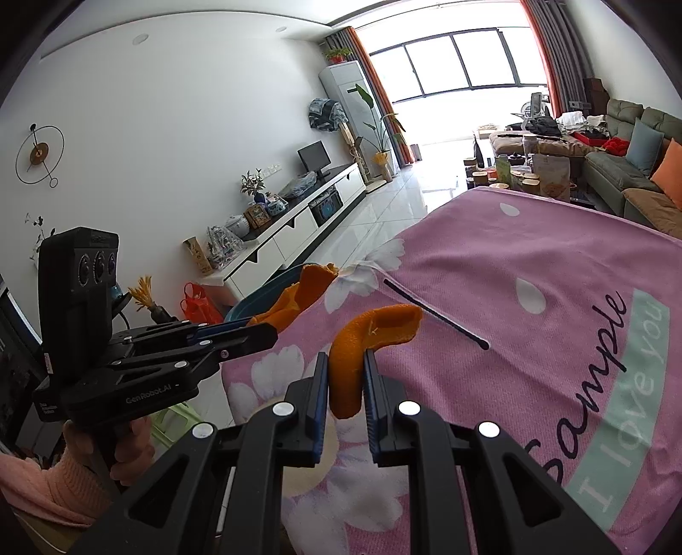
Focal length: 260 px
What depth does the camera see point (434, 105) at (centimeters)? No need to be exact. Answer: 349cm.
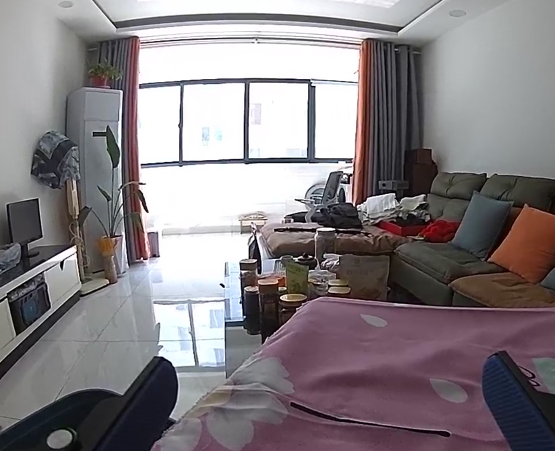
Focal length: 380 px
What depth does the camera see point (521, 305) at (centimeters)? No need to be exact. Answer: 122cm.
